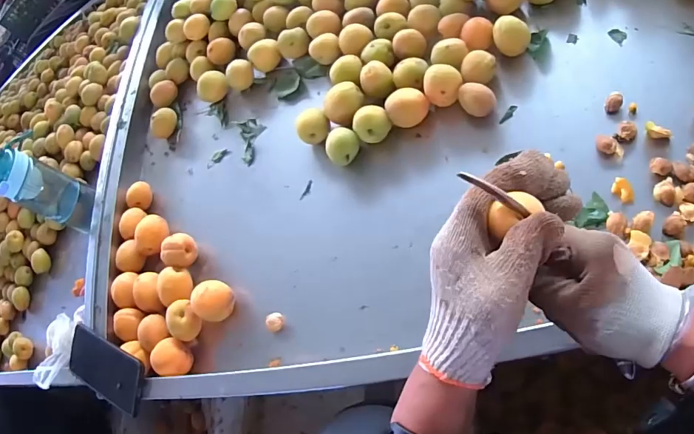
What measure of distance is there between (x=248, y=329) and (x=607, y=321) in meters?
0.42

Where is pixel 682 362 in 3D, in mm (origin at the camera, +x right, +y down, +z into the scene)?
(202, 89, 212)

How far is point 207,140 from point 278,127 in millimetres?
136

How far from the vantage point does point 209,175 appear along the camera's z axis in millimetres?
658

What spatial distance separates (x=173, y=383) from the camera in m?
0.50

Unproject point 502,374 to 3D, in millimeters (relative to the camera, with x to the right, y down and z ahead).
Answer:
(239, 249, 654)

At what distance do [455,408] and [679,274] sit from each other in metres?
0.24

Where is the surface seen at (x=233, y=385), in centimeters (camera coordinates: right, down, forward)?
(-13.0, 18.1, 46.9)

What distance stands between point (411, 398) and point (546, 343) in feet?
0.50

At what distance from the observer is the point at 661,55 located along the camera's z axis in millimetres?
435

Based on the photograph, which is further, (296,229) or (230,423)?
(230,423)

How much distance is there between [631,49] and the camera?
1.494ft

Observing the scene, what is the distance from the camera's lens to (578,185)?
426mm

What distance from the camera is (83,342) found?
56.5 cm

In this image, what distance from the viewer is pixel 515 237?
249 mm

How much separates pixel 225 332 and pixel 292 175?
0.714ft

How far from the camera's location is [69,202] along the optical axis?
2.205 ft

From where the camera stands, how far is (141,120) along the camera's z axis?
0.76 meters

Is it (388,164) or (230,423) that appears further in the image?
(230,423)

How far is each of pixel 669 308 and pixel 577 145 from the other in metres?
0.27
